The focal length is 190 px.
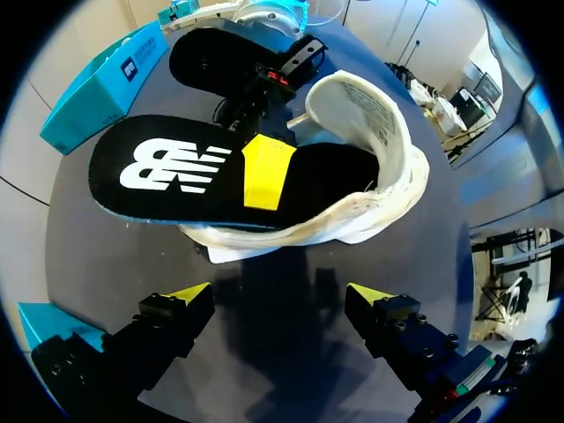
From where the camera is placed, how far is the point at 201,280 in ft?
0.602

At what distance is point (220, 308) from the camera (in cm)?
17.6

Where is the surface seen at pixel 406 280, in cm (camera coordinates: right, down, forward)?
(16.3, 8.4, 19.0)

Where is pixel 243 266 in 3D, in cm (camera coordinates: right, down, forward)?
(-3.9, 5.4, 19.0)

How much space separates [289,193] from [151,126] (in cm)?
9.0

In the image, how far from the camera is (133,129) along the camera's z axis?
0.062 m

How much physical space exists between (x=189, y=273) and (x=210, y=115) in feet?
0.736

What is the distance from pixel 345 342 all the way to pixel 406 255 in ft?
0.437

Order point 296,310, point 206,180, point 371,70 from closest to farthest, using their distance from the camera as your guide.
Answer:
point 206,180
point 296,310
point 371,70

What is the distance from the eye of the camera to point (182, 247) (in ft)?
0.628

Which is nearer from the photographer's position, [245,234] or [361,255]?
[245,234]

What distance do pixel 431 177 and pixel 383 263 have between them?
181 mm

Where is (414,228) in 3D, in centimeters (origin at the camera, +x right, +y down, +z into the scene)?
(18.4, 1.8, 20.8)

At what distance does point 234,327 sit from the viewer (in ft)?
0.563

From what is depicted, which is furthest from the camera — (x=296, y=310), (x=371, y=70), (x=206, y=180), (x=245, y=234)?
(x=371, y=70)

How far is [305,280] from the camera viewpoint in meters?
0.189

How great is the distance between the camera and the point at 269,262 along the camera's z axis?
19.2 cm

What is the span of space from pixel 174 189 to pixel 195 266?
140mm

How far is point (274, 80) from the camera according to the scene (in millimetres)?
101

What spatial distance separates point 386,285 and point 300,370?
0.144 metres

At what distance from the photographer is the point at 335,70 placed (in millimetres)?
289

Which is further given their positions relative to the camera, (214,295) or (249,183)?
(214,295)

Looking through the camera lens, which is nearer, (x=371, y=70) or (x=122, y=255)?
(x=122, y=255)
